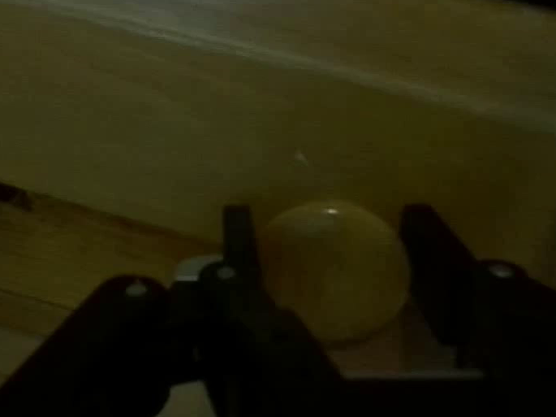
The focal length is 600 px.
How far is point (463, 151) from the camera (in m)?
0.158
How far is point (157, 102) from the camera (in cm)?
16.8
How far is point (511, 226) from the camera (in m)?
0.164
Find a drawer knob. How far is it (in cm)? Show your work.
Position in the image: (334, 275)
Opposite edges: (320, 200), (351, 340)
Apparent span = √((351 − 320)² + (340 − 200)²) = 143 px
Physical span ≈ 4.1 cm
Distance = focal length × physical span ÷ apparent span = 600 × 4.1 ÷ 143 = 17.2 cm
